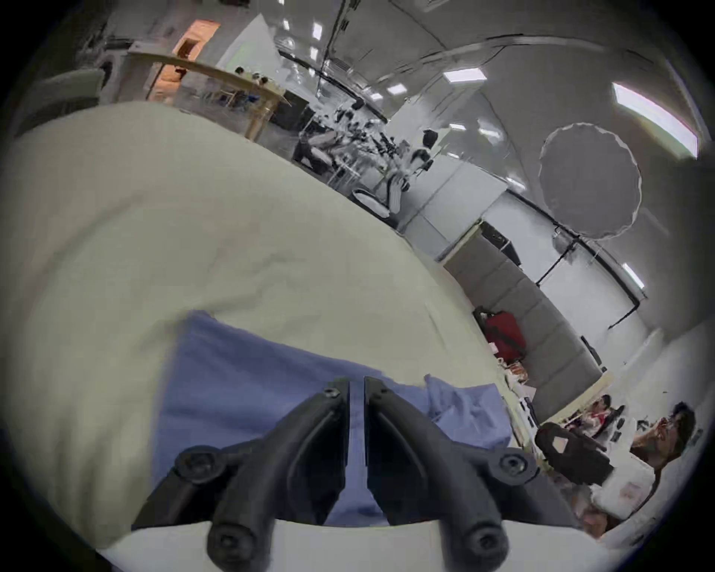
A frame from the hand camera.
Input: I want to know how far point [528, 343] is from the camera.
Output: roughly 74.3 cm
Input: Of the two, point [331, 279] and point [416, 203], which is closest to the camera?
Output: point [331, 279]
Input: What's the depth to point [334, 136]?
Output: roughly 298.0 cm
